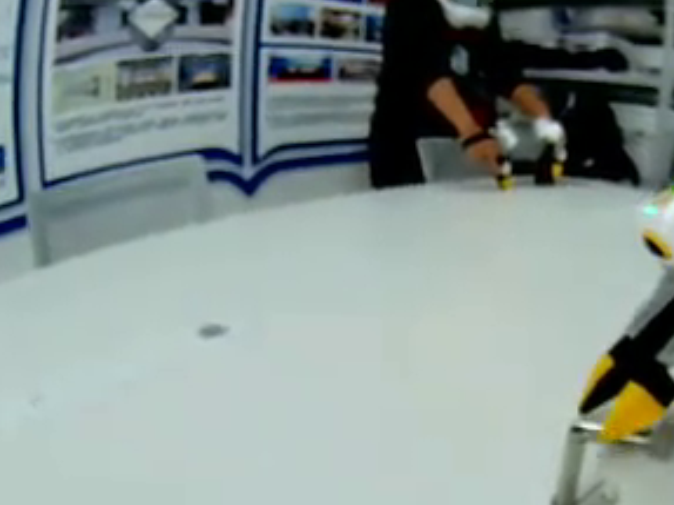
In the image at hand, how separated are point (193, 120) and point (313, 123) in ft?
2.140

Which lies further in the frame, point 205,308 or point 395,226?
point 395,226

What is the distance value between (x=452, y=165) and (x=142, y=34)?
1463 millimetres

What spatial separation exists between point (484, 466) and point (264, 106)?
2289 millimetres

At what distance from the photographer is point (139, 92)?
1981 millimetres

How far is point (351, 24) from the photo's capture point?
8.219 feet

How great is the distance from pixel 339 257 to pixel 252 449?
0.467 meters

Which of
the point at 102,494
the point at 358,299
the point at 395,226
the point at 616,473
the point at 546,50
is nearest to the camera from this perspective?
the point at 616,473

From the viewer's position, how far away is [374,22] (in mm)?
2583

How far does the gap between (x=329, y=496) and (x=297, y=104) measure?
7.779ft

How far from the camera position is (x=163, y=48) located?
6.523ft

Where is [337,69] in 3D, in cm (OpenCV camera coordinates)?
(-5.1, -96.6, 254.1)

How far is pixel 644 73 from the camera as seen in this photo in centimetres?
205.3

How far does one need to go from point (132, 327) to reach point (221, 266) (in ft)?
0.736

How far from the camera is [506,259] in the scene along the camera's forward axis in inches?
28.67

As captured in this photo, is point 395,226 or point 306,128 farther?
point 306,128

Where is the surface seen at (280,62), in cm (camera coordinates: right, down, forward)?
(-32.7, -93.3, 235.2)

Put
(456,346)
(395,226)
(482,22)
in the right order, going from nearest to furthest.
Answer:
(456,346) < (395,226) < (482,22)

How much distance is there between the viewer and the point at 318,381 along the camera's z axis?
419 millimetres

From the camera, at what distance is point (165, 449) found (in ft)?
1.120

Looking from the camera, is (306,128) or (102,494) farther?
(306,128)

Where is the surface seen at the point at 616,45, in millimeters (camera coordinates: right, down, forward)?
(1313, -1129, 2113)

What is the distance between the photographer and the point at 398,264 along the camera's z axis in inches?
28.43
